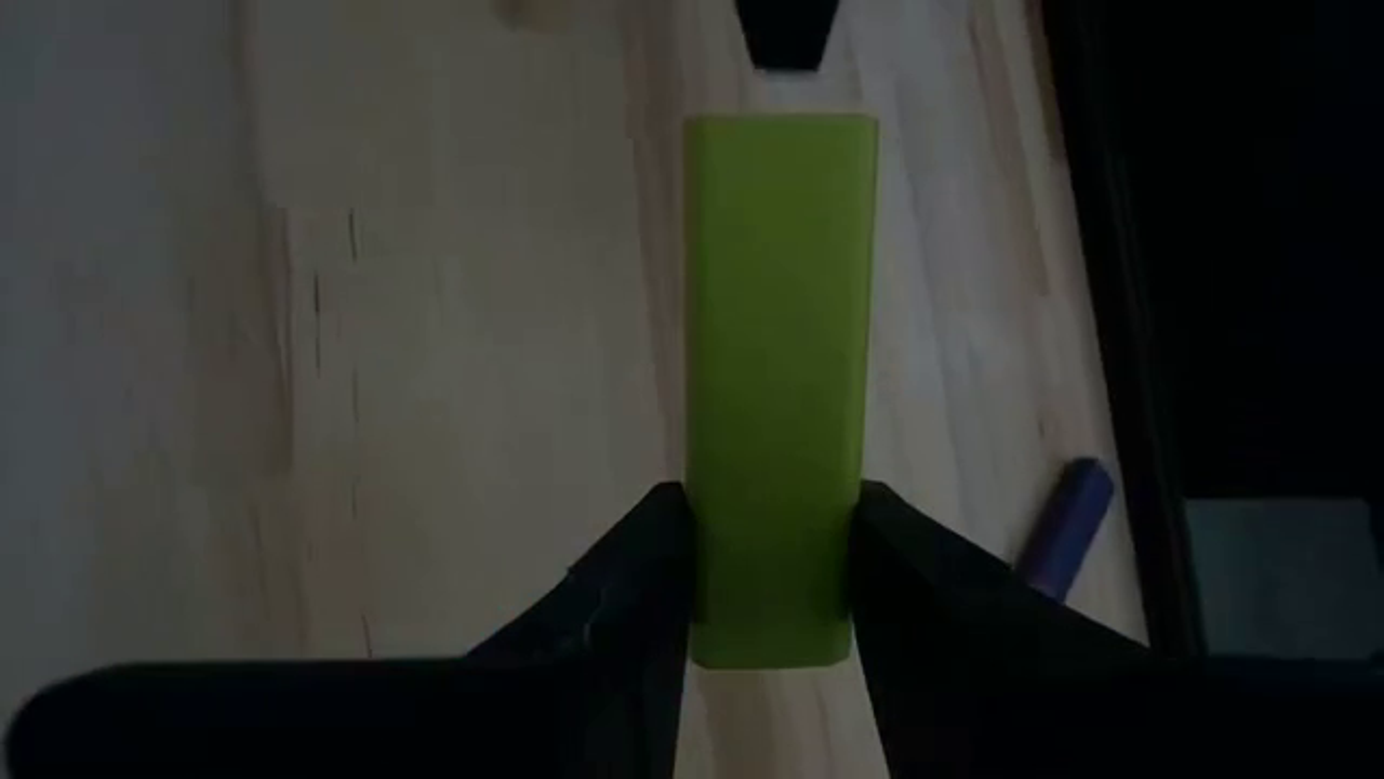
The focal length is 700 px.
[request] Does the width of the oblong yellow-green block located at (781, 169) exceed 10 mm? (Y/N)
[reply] Y.
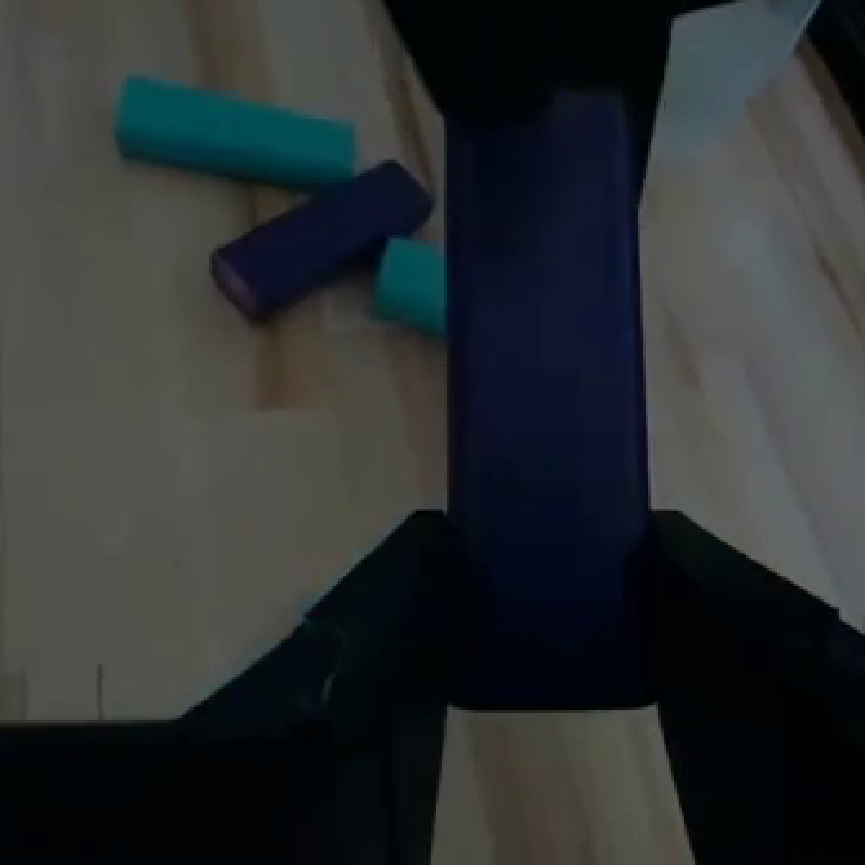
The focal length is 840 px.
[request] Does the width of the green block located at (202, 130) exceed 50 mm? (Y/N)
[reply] N.
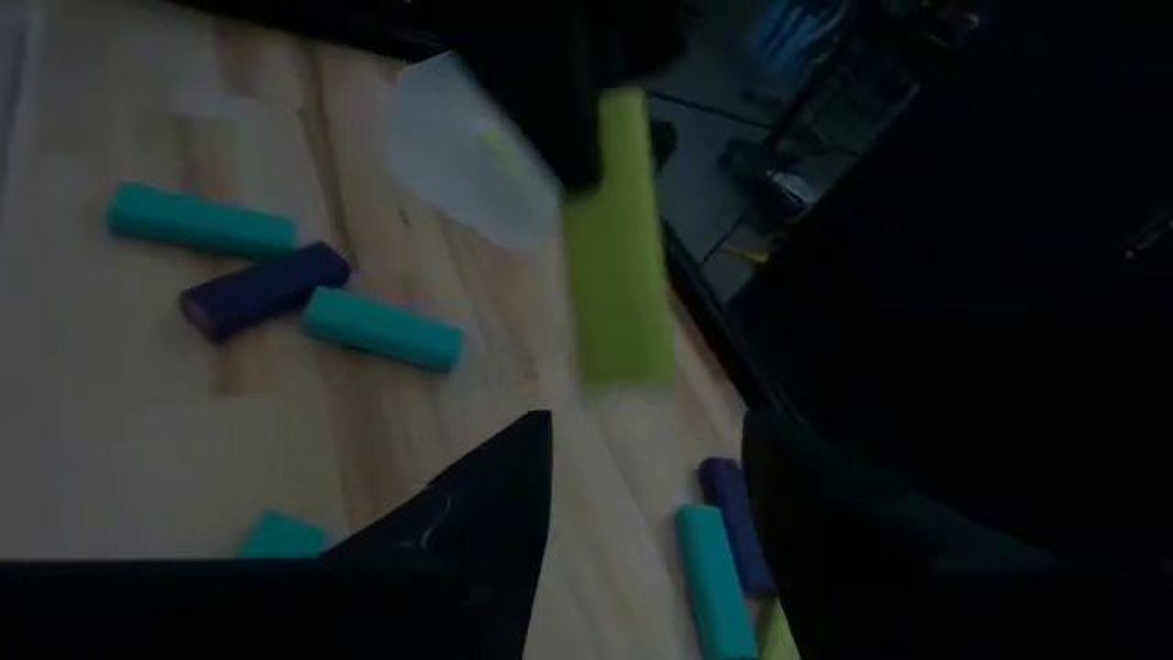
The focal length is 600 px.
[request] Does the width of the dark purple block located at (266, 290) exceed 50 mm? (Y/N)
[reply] N.
